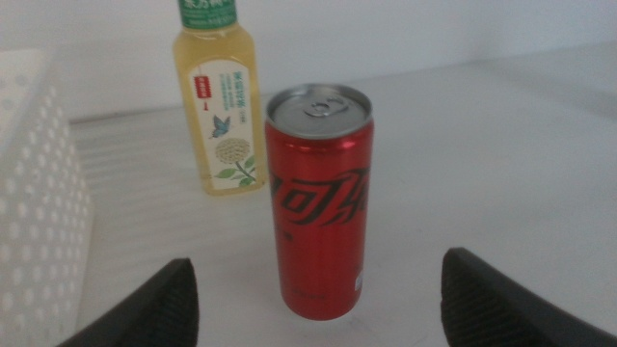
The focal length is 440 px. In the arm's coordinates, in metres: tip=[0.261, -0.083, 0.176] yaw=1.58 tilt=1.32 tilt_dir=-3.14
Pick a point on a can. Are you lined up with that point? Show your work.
Can: at (320, 193)
Spot straight below the gripper: below the image
Error right in the image ≈ 0.003 m
Error up in the image ≈ 0.093 m
Image right, in the arm's axes = (cos(yaw), sin(yaw)) = (cos(1.58), sin(1.58)) = (-0.009, 1.000)
Image up, in the arm's axes = (-sin(yaw), cos(yaw)) = (-1.000, -0.009)
Move = error right * image right + error up * image up = 0.003 * (-0.009, 1.000) + 0.093 * (-1.000, -0.009) = (-0.093, 0.002) m
Goal = tip + move = (0.261, -0.083) + (-0.093, 0.002) = (0.168, -0.081) m
Distance to move = sqrt((-0.093)^2 + 0.002^2) = 0.093 m
Lined up (within 0.02 m)? 0.093 >= 0.02, so no
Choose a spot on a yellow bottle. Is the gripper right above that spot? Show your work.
Yellow bottle: at (221, 106)
Spot straight below the gripper: below the image
Error right in the image ≈ -0.070 m
Error up in the image ≈ 0.229 m
Image right, in the arm's axes = (cos(yaw), sin(yaw)) = (cos(1.58), sin(1.58)) = (-0.009, 1.000)
Image up, in the arm's axes = (-sin(yaw), cos(yaw)) = (-1.000, -0.009)
Move = error right * image right + error up * image up = -0.070 * (-0.009, 1.000) + 0.229 * (-1.000, -0.009) = (-0.228, -0.072) m
Goal = tip + move = (0.261, -0.083) + (-0.228, -0.072) = (0.033, -0.155) m
Distance to move = sqrt((-0.228)^2 + (-0.072)^2) = 0.239 m
Lined up (within 0.02 m)? 0.239 >= 0.02, so no
